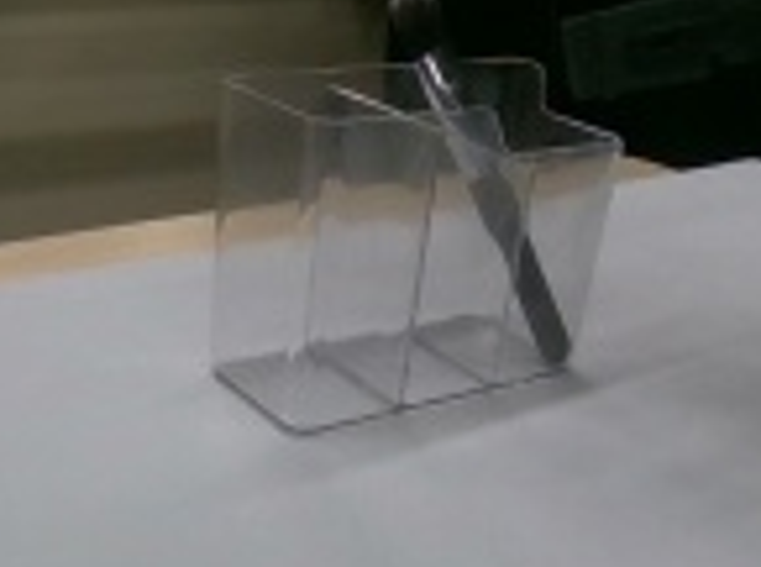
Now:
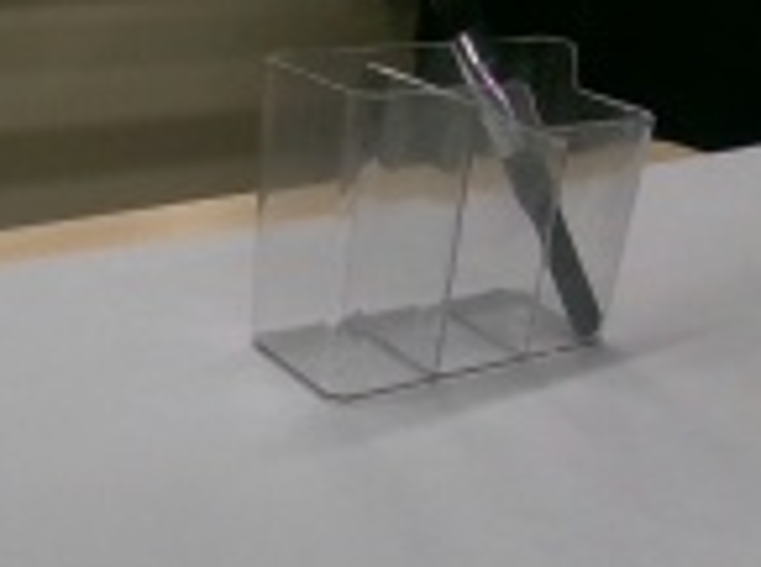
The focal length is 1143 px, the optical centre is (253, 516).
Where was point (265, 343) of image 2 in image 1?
[224, 373]
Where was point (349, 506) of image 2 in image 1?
[310, 546]
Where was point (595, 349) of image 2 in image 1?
[565, 377]
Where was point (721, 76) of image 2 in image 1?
[690, 91]
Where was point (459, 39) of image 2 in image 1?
[423, 60]
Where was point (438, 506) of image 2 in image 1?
[403, 545]
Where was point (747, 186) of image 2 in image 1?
[720, 206]
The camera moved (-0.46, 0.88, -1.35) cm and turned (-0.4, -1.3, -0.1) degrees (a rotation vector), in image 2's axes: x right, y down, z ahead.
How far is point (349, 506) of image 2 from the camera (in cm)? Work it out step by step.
Same point in image 1: (310, 546)
Lens distortion: small
Without the rotation = (310, 546) rotated by (0.4, 1.3, 0.1) degrees = (336, 538)
Parallax in y = 538 - 506 = 32 px
Pixels from centre = 538 - 516 = 22 px
Depth = (focal length * move down - pixels from centre * move ahead) / parallax = (1143 * 0.88 - 22 * (-1.35)) / 32 = (1005.84 - (-29.7)) / 32 = 1035.54 / 32 = 32.4 cm
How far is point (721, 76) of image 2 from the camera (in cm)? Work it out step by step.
Same point in image 1: (690, 91)
Lens distortion: small
Without the rotation = (690, 91) rotated by (0.4, 1.3, 0.1) degrees = (722, 79)
Parallax in y = 79 - 76 = 3 px, too small to triangulate
Depth ~ 124.6 cm
